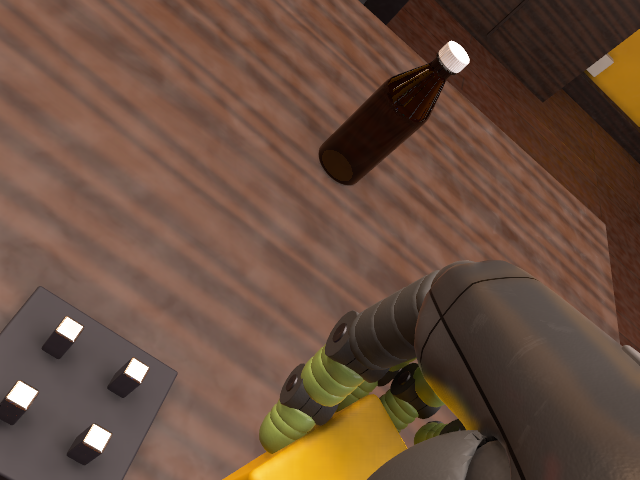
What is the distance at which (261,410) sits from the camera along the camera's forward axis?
21.69 inches

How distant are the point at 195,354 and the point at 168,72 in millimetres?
340

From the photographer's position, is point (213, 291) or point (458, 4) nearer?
point (213, 291)

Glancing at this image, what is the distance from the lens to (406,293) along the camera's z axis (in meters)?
0.155

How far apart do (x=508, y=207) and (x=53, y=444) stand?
0.824m

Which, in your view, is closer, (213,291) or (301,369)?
(301,369)

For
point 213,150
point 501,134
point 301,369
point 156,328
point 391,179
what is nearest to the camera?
point 301,369

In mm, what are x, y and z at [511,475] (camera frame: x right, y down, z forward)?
(27, 34, 87)

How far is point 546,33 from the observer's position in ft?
10.828

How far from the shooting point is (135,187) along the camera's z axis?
58.9 cm

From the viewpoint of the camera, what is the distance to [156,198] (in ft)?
1.962

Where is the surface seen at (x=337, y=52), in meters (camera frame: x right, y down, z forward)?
(0.027, -0.293, 0.951)

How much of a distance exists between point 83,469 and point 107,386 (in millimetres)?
61

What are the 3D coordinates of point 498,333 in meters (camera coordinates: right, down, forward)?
(0.032, 0.017, 0.109)

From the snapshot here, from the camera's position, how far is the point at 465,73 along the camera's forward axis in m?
3.093

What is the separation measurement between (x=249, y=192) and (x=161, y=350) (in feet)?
0.737

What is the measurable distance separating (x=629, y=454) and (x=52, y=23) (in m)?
0.685

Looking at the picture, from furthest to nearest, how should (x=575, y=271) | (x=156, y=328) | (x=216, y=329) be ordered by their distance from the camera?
(x=575, y=271) > (x=216, y=329) > (x=156, y=328)

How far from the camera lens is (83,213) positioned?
21.30 inches

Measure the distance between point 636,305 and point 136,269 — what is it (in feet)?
9.694

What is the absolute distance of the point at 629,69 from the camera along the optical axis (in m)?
3.822

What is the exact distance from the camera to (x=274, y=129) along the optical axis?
0.762 m

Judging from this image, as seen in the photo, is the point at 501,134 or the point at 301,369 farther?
the point at 501,134
